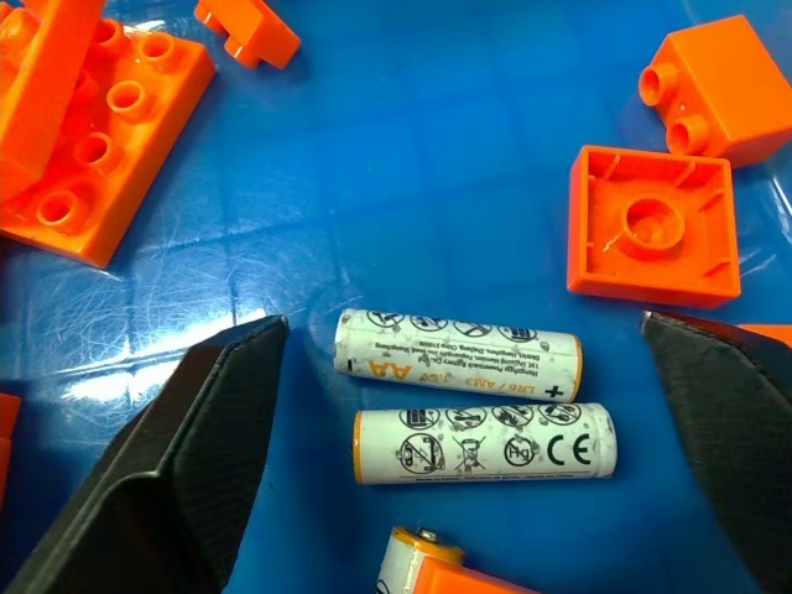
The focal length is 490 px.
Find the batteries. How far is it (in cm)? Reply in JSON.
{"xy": [458, 353], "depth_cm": 9.5}
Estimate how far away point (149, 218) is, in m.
0.115
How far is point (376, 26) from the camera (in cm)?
13.3
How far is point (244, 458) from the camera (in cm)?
7.5
